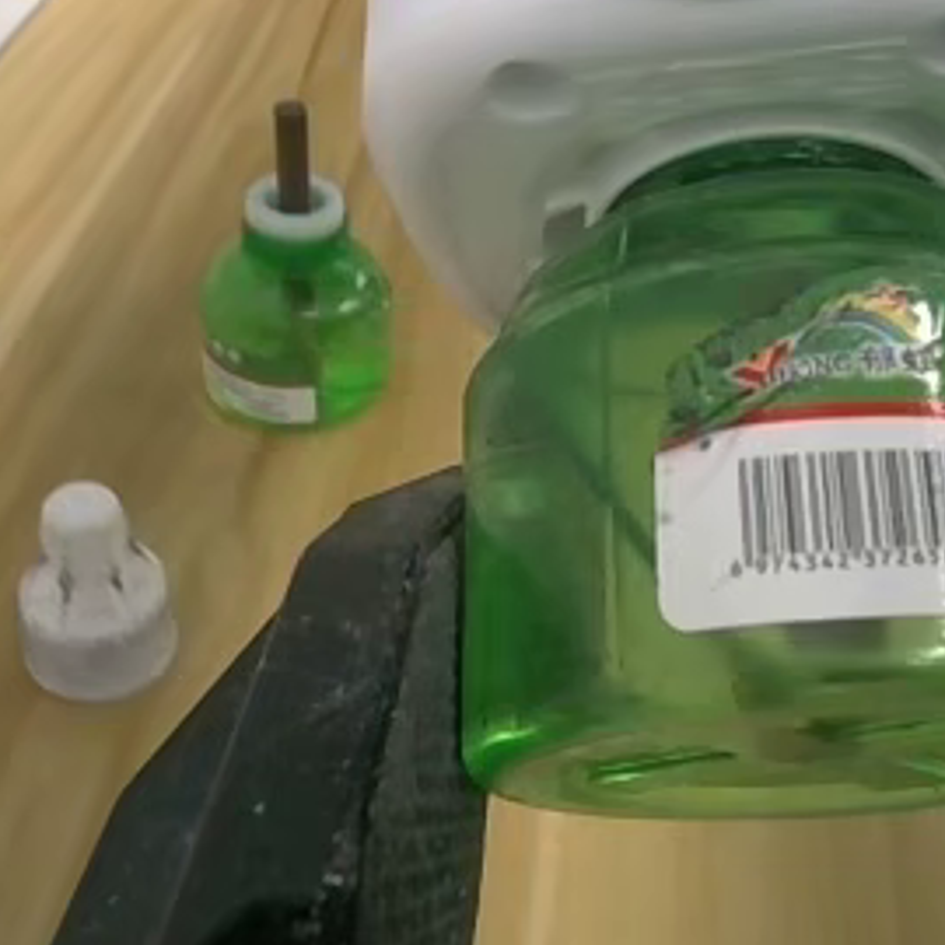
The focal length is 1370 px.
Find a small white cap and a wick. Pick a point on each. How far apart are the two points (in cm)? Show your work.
Small white cap: at (96, 596), depth ≈ 23.3 cm
Wick: at (292, 152), depth ≈ 28.6 cm
Difference in the image plane ≈ 8.7 cm
Depth difference = 28.6 - 23.3 = 5.3 cm
Straight-line distance = √(difference in the image plane² + depth difference²) = √(8.7² + 5.3²) = 10.2 cm
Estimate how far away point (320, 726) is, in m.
0.066
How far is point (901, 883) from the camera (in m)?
0.261
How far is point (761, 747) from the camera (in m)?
0.072
